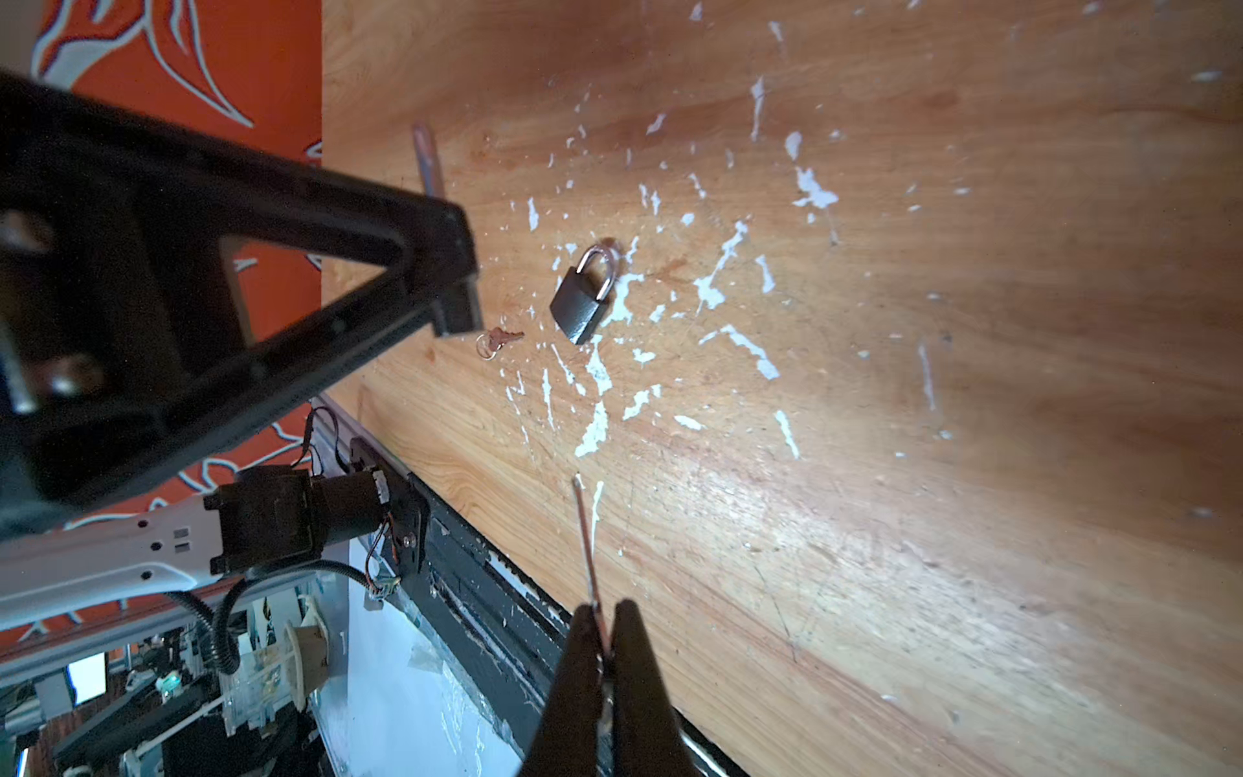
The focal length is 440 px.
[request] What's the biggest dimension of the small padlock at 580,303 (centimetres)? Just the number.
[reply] 5.1
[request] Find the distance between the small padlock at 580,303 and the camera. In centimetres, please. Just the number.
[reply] 24.1
